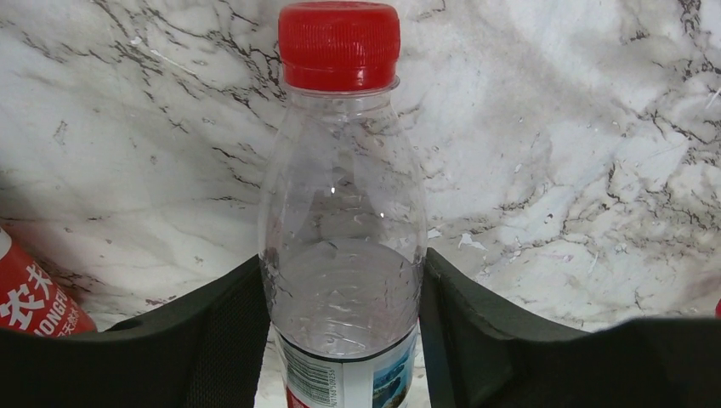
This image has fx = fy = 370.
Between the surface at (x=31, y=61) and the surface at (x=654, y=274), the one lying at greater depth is the surface at (x=654, y=274).
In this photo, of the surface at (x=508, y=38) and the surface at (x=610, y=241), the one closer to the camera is the surface at (x=508, y=38).
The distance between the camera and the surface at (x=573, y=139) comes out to 17 cm.
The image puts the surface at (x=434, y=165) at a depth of 16 cm.
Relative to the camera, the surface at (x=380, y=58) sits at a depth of 9 cm.
